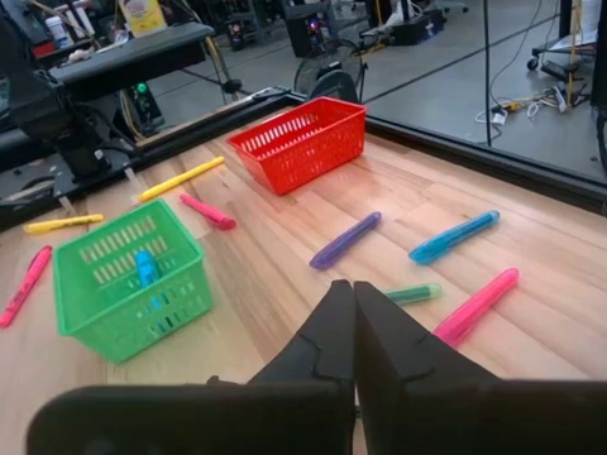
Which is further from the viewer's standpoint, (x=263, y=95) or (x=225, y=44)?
(x=225, y=44)

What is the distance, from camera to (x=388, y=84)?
143.27 inches

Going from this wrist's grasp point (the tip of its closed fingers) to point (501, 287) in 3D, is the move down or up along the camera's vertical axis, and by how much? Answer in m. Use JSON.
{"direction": "down", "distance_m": 0.022}

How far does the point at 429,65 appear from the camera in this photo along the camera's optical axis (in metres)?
3.749

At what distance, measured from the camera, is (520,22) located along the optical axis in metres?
4.076

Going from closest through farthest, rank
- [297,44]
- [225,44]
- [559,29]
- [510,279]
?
[510,279] < [559,29] < [297,44] < [225,44]

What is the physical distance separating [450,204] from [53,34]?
13.904ft

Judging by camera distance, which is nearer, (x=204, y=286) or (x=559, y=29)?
(x=204, y=286)

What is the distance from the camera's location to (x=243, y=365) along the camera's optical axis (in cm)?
28.9

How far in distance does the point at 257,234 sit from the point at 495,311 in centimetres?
24.4

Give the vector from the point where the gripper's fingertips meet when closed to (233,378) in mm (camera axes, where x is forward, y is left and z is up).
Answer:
(174, 61, -85)

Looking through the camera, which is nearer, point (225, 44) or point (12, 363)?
point (12, 363)

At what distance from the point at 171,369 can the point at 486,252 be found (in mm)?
258

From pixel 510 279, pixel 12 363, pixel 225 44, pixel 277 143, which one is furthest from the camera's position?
pixel 225 44

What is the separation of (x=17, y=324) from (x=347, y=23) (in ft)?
19.665

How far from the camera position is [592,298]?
25.5cm

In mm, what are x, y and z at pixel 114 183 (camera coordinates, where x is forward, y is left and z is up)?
(683, 314, 72)

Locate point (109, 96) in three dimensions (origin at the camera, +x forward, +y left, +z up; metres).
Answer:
(0.927, 0.437, 0.295)

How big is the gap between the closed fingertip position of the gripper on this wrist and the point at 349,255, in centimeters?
25.2

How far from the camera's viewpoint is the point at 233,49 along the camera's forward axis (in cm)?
692.8

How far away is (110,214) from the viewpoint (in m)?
0.583

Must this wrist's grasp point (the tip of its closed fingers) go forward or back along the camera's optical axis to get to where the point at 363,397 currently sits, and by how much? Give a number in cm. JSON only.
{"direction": "back", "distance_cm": 2.5}

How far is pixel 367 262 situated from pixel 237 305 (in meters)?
0.116

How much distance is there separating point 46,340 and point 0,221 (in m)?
0.375

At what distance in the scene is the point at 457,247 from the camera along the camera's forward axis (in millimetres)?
330

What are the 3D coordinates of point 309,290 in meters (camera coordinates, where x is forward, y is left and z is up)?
(0.337, -0.005, -0.052)

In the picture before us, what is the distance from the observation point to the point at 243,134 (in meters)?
0.525
